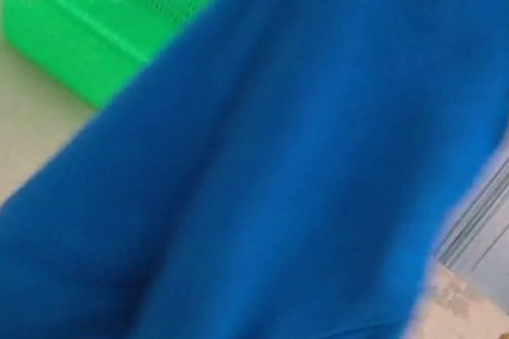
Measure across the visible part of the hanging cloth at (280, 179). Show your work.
Actual span ≈ 8.3 cm
Edges: (159, 59), (413, 310)
Span in the image = √((413 − 159)² + (310 − 59)²) = 357 px
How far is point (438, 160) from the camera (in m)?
0.145
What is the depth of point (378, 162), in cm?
14.8
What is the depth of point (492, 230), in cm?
72.0
